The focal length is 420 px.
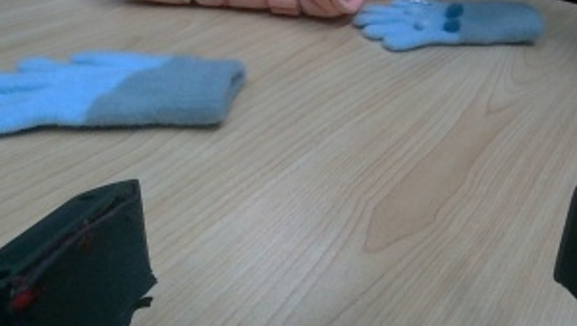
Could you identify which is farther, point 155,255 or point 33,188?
point 33,188

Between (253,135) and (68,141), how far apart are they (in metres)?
0.088

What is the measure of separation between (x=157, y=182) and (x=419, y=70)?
17.9 cm

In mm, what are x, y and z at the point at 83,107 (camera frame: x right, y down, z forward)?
(-99, -27, 211)

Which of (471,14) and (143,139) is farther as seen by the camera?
(471,14)

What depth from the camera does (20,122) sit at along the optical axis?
207mm

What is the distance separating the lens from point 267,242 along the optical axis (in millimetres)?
159

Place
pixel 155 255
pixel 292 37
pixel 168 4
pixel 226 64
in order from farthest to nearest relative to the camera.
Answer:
pixel 168 4 > pixel 292 37 > pixel 226 64 > pixel 155 255

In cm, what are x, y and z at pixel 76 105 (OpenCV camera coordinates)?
(-10.3, -2.8, 21.2)

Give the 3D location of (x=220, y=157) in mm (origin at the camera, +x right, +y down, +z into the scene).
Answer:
(-31, -3, 199)

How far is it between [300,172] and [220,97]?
0.194 feet

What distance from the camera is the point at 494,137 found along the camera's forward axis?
214mm

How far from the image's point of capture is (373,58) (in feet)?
0.925

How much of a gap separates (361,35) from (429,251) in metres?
0.201

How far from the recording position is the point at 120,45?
289 millimetres

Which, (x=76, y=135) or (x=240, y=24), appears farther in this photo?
(x=240, y=24)

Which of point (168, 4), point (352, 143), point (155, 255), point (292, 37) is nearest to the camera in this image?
point (155, 255)

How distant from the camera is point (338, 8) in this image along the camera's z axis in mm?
311

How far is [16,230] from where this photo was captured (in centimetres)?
16.2

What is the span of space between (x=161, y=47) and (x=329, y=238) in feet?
0.638

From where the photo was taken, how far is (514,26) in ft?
0.979

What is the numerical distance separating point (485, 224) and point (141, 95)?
0.564ft

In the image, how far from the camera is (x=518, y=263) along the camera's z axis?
15.1cm
